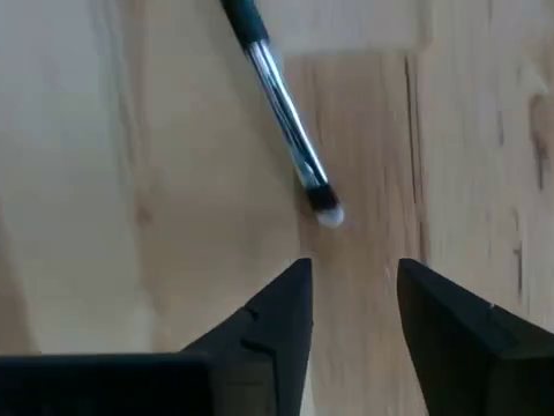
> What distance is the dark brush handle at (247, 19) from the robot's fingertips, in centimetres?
7.9 cm
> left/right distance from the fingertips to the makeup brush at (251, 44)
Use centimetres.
3.2 cm left
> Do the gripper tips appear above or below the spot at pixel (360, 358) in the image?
above
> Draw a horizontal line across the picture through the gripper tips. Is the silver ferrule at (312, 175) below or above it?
above
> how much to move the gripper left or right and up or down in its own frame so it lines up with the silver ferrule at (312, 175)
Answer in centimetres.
1.5 cm left and 2.4 cm up
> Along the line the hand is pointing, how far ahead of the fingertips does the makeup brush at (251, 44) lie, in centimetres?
2.1 cm
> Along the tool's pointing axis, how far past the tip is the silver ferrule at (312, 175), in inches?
0.6 in
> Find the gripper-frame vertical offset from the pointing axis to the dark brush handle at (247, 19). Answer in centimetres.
6.9 cm up
